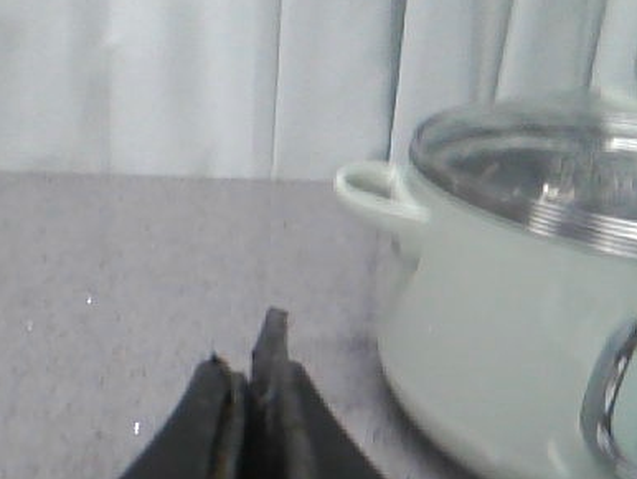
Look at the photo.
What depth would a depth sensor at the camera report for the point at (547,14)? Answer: 30.7 inches
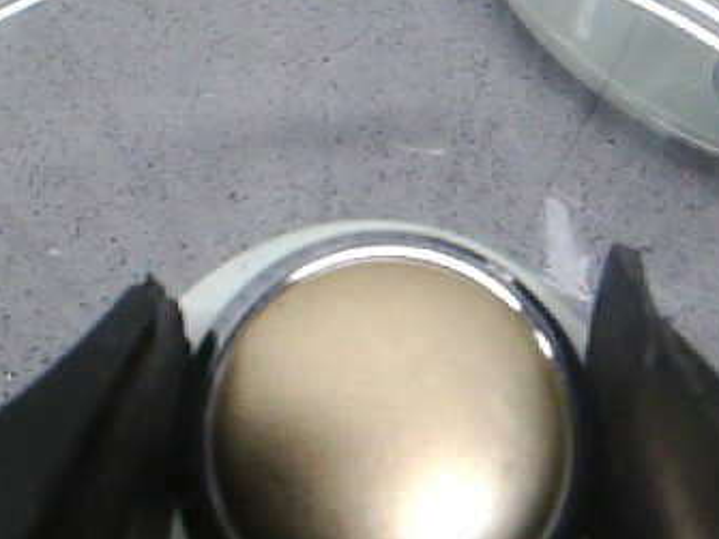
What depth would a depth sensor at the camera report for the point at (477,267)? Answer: 4.6 inches
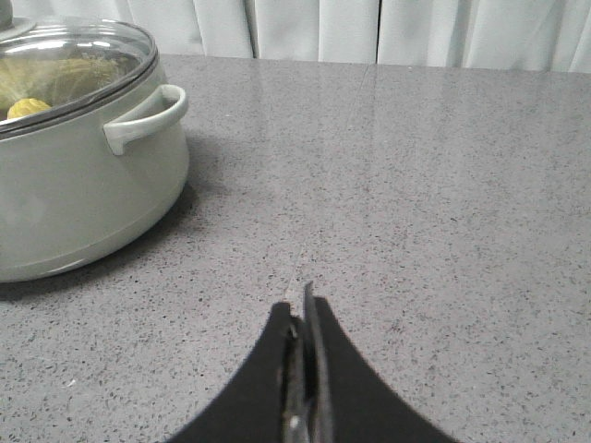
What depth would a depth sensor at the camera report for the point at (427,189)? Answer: 17.3 inches
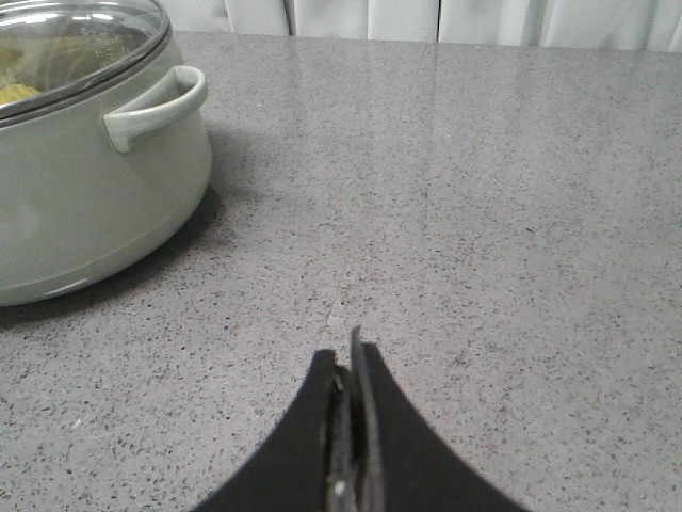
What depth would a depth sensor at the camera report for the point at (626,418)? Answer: 10.8 inches
